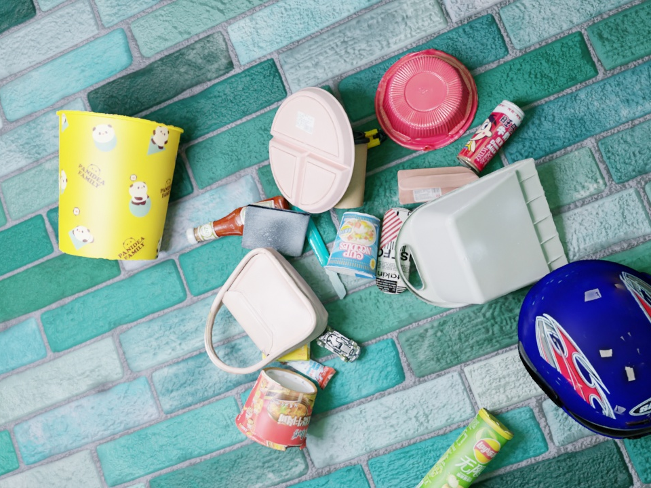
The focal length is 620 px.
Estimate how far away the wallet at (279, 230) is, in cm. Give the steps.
Edges: (244, 224), (306, 235)
True span ≈ 11.9 cm
Apparent span = √((306 − 244)² + (235 − 224)²) = 63 px
Distance = focal length × true span ÷ apparent span = 620 × 11.9 ÷ 63 = 117.1 cm
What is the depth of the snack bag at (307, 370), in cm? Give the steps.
Edges: (282, 362), (323, 389)
True span ≈ 9.3 cm
Apparent span = √((323 − 282)² + (389 − 362)²) = 49 px
Distance = focal length × true span ÷ apparent span = 620 × 9.3 ÷ 49 = 117.7 cm
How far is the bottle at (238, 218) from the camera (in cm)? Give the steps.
Edges: (189, 243), (286, 201)
True span ≈ 20.6 cm
Apparent span = √((286 − 189)² + (243 − 201)²) = 106 px
Distance = focal length × true span ÷ apparent span = 620 × 20.6 ÷ 106 = 120.5 cm
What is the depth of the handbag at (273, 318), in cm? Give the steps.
Edges: (208, 355), (307, 283)
True span ≈ 22.7 cm
Apparent span = √((307 − 208)² + (355 − 283)²) = 122 px
Distance = focal length × true span ÷ apparent span = 620 × 22.7 ÷ 122 = 115.4 cm
